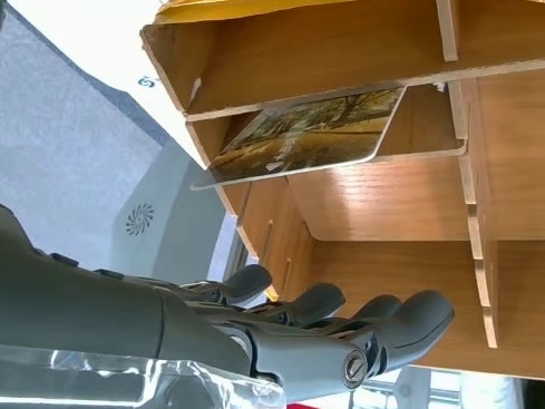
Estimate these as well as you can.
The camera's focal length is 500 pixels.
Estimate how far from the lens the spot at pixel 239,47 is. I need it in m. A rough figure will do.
0.19 metres
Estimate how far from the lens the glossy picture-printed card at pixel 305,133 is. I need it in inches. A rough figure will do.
5 inches
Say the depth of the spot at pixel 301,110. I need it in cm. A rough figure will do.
16 centimetres
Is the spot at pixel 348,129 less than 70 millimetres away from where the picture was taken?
No
